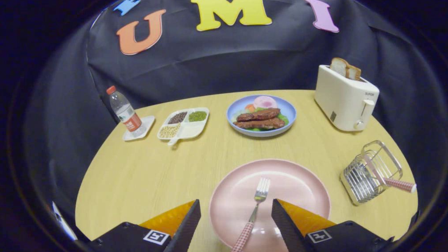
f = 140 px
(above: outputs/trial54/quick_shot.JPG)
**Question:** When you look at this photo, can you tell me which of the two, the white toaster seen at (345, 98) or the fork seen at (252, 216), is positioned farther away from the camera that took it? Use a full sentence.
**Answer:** Looking at the white toaster seen at (345, 98) and the fork seen at (252, 216), the one further back is the white toaster.

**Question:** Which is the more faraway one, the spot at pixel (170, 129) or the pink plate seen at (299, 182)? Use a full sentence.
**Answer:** As for the spot at pixel (170, 129) and the pink plate seen at (299, 182), the farther away is the spot at pixel (170, 129).

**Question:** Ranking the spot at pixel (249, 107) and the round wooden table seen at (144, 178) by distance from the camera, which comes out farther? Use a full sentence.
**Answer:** Between the spot at pixel (249, 107) and the round wooden table seen at (144, 178), the more distant from the lens is the spot at pixel (249, 107).

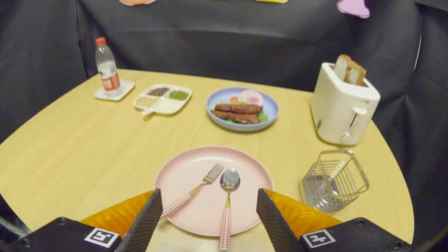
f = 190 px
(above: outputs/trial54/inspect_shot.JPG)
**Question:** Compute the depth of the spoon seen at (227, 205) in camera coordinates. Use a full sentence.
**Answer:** From where the picture was taken, the spoon seen at (227, 205) is about 11.6 inches away.

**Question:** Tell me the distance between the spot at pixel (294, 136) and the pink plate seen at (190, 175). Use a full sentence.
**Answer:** The actual distance between the spot at pixel (294, 136) and the pink plate seen at (190, 175) is close to 11.2 inches.

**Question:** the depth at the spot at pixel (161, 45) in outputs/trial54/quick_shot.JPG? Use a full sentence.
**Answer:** The estimated depth of the spot at pixel (161, 45) in outputs/trial54/quick_shot.JPG from the camera is 20.8 inches.

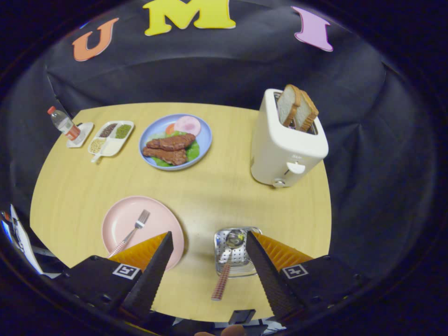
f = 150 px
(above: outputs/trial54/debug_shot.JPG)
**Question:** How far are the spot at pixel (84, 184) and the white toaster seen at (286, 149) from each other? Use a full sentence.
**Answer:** The spot at pixel (84, 184) and the white toaster seen at (286, 149) sit about 21.1 inches from each other.

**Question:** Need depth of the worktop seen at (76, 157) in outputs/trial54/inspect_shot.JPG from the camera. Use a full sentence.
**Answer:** The camera sees the worktop seen at (76, 157) in outputs/trial54/inspect_shot.JPG at a depth of 13.5 inches.

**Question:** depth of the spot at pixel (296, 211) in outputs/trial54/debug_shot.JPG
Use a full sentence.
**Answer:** By my estimate, the spot at pixel (296, 211) in outputs/trial54/debug_shot.JPG is 13.1 inches from the camera.

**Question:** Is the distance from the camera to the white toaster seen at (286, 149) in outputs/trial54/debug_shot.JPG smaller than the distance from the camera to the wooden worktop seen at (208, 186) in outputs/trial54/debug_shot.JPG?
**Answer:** Yes

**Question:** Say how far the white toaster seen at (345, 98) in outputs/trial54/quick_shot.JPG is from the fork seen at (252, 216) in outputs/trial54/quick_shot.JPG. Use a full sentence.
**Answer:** Measured in 3D, the distance from the white toaster seen at (345, 98) in outputs/trial54/quick_shot.JPG to the fork seen at (252, 216) in outputs/trial54/quick_shot.JPG is 14.4 inches.

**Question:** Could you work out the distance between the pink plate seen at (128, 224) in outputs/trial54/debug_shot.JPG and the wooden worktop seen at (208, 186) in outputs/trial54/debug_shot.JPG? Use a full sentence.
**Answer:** The actual distance between the pink plate seen at (128, 224) in outputs/trial54/debug_shot.JPG and the wooden worktop seen at (208, 186) in outputs/trial54/debug_shot.JPG is close to 8.6 inches.

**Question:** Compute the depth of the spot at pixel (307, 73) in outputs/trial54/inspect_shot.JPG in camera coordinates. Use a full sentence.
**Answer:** The distance from the camera to the spot at pixel (307, 73) in outputs/trial54/inspect_shot.JPG is 28.5 inches.

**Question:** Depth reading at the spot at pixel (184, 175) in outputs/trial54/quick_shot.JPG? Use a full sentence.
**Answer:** The image puts the spot at pixel (184, 175) in outputs/trial54/quick_shot.JPG at a depth of 11.3 inches.

